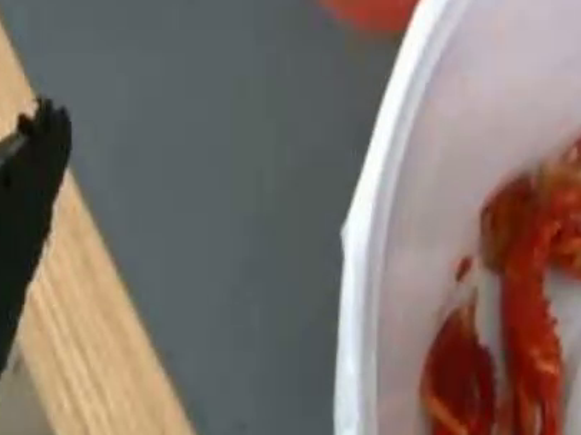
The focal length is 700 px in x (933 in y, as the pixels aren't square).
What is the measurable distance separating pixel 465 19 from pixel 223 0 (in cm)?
12.5

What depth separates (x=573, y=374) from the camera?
21.9 centimetres

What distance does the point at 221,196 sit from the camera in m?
0.244

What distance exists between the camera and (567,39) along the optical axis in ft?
0.659

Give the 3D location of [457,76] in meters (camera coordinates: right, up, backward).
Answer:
(0.043, 0.028, -0.177)

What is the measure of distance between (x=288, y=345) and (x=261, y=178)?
1.80 inches

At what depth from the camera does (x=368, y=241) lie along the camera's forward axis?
0.145 metres

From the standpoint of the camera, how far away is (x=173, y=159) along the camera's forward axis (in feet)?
0.817

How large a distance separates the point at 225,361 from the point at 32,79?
4.47 inches

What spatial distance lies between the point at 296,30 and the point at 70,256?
4.02 inches

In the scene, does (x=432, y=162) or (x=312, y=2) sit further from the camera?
(x=312, y=2)

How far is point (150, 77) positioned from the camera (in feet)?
0.852

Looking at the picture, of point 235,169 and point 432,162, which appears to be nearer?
point 432,162

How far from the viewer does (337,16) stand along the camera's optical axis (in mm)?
260

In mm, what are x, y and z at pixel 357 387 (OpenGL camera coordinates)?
(13, -24, -138)

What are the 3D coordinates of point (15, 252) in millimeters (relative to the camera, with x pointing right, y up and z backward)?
(-41, -4, -106)

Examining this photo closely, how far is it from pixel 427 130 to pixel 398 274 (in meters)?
0.027

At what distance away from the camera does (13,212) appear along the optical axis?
105 millimetres

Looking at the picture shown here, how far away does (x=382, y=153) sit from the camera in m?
0.152

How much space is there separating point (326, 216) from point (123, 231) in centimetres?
7.0
